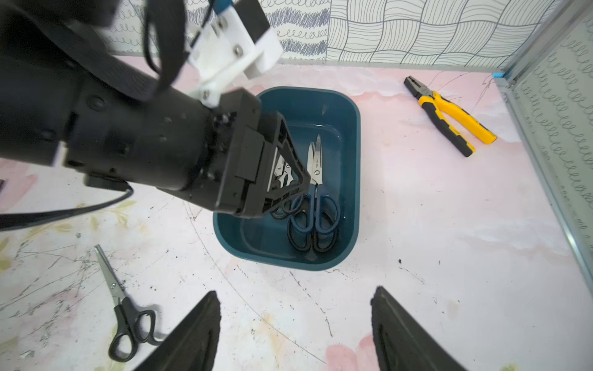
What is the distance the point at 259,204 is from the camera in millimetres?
129

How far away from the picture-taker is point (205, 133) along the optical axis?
121mm

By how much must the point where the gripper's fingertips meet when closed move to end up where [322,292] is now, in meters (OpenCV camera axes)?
(0.035, 0.077, 0.160)

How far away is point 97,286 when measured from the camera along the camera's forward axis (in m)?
0.268

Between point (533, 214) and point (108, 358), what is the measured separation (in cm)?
56.2

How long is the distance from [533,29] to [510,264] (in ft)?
1.358

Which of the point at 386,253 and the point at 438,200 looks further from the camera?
the point at 438,200

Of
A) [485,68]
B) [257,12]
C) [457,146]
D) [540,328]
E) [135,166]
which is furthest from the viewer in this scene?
[485,68]

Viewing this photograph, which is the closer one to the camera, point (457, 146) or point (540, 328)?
point (540, 328)

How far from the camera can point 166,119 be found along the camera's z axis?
0.348 feet

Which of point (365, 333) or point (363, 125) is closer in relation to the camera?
point (365, 333)

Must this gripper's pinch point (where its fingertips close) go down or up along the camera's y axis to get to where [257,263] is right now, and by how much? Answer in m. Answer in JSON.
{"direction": "down", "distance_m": 0.050}

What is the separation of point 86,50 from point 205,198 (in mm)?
74

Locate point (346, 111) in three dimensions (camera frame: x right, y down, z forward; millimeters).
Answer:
(81, -99, 316)

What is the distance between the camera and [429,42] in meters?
0.422

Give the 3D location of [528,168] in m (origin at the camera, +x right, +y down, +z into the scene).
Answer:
(0.361, -0.017, 0.317)

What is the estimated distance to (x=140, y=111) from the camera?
0.321ft

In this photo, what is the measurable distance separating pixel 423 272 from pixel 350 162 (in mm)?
158

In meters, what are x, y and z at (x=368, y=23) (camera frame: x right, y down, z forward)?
(0.148, -0.288, 0.407)

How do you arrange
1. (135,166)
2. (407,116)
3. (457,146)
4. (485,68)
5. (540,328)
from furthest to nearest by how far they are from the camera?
(485,68) → (407,116) → (457,146) → (540,328) → (135,166)

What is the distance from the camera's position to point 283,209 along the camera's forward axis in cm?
28.4

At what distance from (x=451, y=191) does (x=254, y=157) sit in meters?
0.317

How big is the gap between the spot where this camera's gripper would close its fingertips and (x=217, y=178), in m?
0.071

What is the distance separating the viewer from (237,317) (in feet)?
0.811

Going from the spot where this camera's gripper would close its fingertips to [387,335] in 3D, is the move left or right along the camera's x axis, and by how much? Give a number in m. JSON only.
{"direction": "right", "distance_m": 0.035}

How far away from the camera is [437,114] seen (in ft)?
1.159

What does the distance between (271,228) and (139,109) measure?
0.715 feet
